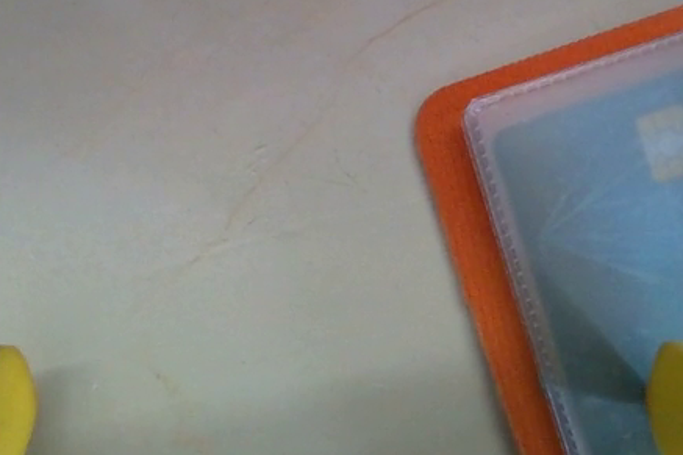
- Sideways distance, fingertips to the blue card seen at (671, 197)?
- I'd say 0.056 m to the right.
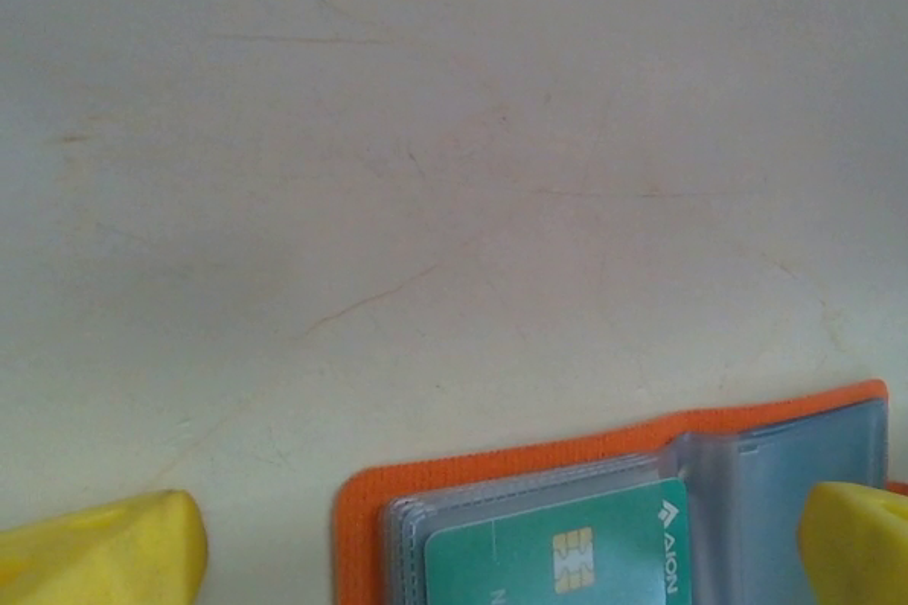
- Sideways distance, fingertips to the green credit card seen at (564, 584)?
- I'd say 0.012 m to the right.
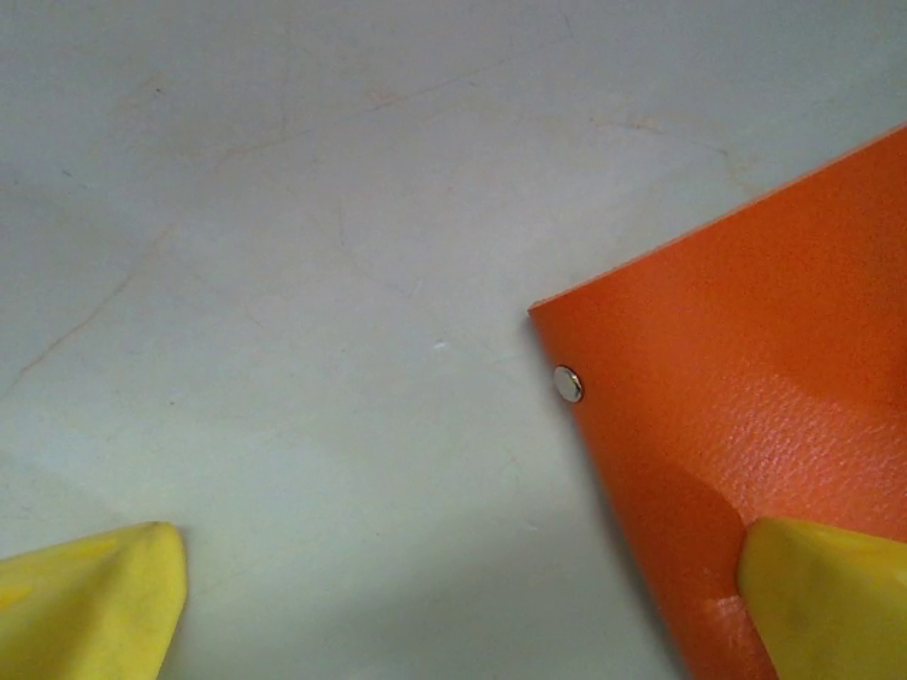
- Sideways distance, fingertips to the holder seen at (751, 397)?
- I'd say 0.046 m to the right.
